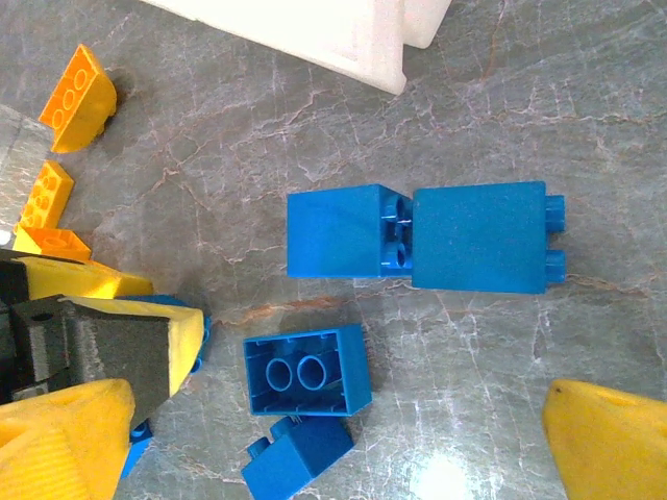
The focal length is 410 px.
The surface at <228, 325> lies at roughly 0.209 m from the camera.
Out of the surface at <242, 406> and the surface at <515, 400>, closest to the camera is the surface at <515, 400>.
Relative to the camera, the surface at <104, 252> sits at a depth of 0.266 m.
